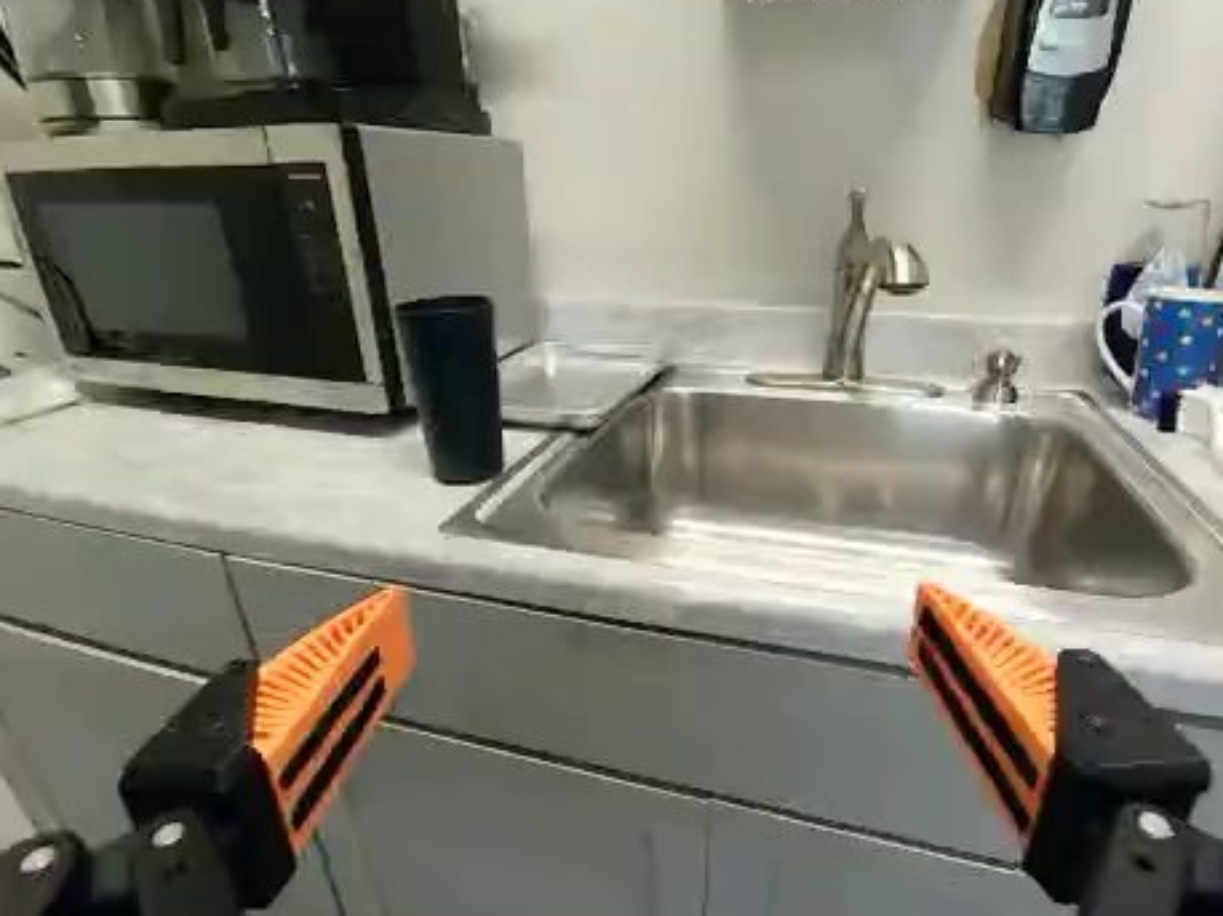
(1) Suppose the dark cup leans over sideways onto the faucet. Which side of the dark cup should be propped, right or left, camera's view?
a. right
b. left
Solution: a
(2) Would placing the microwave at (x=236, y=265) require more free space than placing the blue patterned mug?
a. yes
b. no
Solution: a
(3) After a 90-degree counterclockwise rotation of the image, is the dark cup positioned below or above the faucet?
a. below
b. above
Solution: a
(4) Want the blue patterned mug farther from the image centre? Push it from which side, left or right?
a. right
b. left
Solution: b
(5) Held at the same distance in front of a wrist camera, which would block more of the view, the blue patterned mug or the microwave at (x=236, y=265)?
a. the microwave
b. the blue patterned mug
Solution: a
